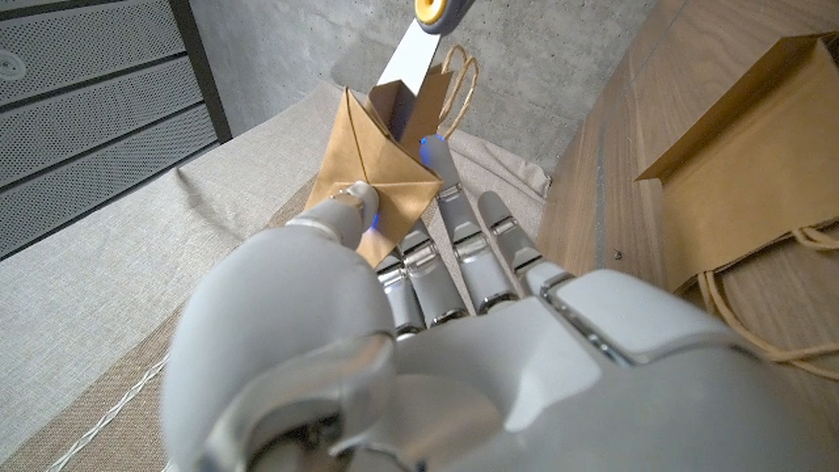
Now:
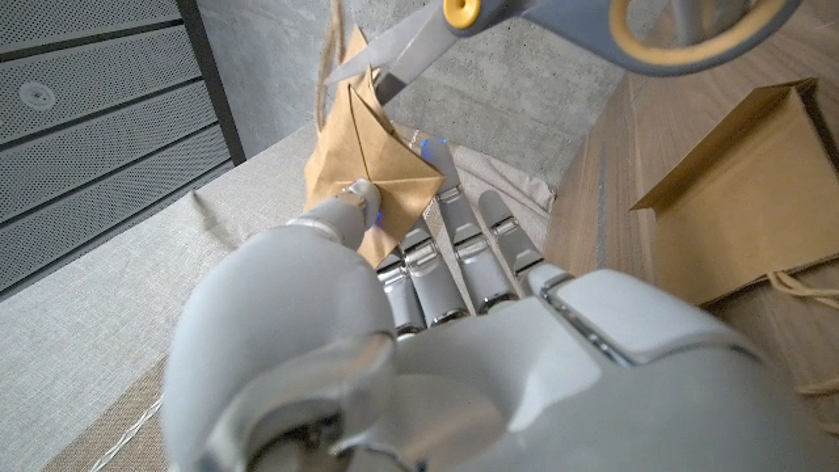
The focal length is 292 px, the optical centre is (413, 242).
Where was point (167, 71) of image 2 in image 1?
[145, 44]
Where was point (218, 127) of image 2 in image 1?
[203, 107]
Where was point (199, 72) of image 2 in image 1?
[183, 47]
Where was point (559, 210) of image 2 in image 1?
[554, 196]
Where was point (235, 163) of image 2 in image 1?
[221, 141]
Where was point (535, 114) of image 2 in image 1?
[532, 97]
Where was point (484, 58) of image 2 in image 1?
[481, 37]
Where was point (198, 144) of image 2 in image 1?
[183, 124]
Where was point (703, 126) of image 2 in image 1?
[711, 95]
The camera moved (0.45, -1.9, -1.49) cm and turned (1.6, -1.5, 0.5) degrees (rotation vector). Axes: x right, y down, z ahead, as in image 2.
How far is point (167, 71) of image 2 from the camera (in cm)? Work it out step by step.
Match in image 1: (145, 44)
Lens distortion: small, but non-square pixels can throw off triangulation
Depth ≈ 117.2 cm
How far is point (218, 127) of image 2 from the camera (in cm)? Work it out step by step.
Match in image 1: (203, 107)
Lens distortion: small, but non-square pixels can throw off triangulation
Depth ≈ 144.7 cm
